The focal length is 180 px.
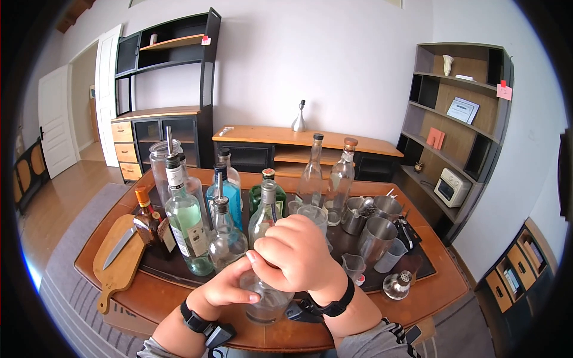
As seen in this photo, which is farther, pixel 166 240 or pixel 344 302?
pixel 166 240

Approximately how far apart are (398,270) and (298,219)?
443 millimetres

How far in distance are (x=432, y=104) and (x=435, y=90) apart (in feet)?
0.590

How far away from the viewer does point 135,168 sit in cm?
139.8

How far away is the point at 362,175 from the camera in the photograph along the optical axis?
67.96 inches

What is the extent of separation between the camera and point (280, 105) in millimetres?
1661

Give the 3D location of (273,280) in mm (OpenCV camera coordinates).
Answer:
(-23, 119, 180)

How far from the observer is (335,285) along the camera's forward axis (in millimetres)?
215

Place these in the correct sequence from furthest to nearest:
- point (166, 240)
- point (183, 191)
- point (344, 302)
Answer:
1. point (166, 240)
2. point (183, 191)
3. point (344, 302)

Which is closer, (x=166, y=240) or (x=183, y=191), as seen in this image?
(x=183, y=191)

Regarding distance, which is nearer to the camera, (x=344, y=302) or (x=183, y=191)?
(x=344, y=302)

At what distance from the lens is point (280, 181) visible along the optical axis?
802 mm

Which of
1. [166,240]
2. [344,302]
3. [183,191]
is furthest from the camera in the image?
[166,240]

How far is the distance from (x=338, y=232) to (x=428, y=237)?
40.2 centimetres

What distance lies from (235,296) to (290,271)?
10.7cm

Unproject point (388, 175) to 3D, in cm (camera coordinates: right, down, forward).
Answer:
(100.4, 1.6, 176.7)

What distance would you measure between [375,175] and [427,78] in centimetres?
124.6

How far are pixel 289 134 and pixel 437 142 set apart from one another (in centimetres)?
155.2

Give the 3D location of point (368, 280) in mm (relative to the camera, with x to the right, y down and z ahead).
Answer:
(206, 295, 415)

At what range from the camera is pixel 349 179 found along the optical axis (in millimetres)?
536

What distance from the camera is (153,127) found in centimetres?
143.1

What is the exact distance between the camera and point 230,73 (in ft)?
4.889

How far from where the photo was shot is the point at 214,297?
8.47 inches
